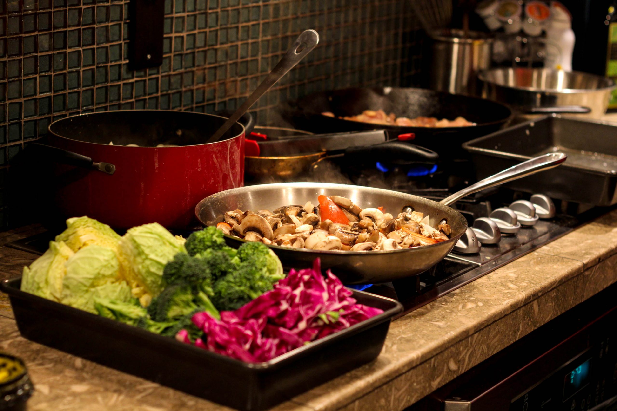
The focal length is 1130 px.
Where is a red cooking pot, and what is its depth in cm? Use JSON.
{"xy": [143, 166], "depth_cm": 132.7}
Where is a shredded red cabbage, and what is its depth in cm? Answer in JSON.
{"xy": [281, 317], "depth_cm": 110.2}
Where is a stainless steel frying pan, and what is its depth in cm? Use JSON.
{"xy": [365, 199], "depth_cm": 145.6}
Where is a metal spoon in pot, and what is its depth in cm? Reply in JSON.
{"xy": [272, 77], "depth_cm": 140.6}
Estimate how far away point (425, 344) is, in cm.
121.5
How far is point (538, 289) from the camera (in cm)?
138.2
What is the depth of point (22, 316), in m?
1.161
